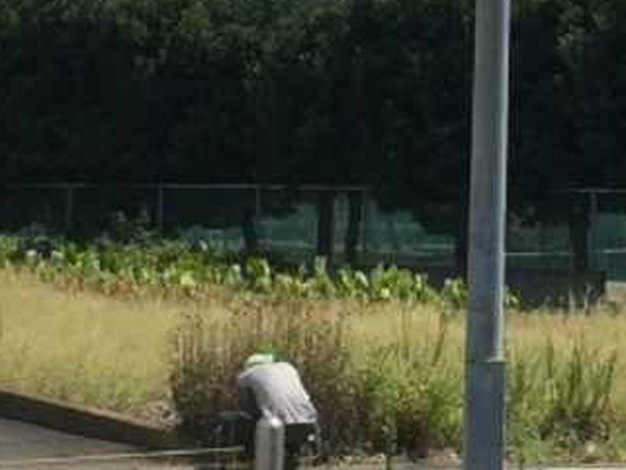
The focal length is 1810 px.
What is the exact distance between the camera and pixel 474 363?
314 inches

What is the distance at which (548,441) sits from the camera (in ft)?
51.4

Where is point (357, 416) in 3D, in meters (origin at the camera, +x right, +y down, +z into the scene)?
(0.38, 1.55, 15.50)

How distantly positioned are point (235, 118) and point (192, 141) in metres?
1.09

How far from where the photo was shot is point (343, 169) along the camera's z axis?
123ft

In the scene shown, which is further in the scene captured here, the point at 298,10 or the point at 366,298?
the point at 298,10

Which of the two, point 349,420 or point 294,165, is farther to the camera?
point 294,165

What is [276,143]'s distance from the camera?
126 feet

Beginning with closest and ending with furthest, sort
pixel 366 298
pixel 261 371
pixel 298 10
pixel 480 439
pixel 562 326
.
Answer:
pixel 480 439 → pixel 261 371 → pixel 562 326 → pixel 366 298 → pixel 298 10

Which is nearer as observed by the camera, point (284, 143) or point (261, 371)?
point (261, 371)

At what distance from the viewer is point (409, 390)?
15522mm

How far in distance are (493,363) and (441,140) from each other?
88.8 feet

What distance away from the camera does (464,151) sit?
1357 inches

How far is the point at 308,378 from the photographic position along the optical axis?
616 inches

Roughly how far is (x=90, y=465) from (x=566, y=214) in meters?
20.2

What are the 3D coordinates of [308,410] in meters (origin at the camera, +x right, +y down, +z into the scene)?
(-0.04, 1.40, 14.51)

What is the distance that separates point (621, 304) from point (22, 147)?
19.1 m

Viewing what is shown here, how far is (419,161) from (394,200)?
3.48 feet

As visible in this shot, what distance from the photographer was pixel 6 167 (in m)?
43.1

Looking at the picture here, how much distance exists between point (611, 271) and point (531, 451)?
2127 centimetres

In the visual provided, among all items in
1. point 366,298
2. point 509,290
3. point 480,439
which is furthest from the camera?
point 509,290

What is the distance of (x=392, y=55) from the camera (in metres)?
36.3

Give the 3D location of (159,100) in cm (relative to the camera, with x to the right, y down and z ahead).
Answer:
(-348, -304, 4093)
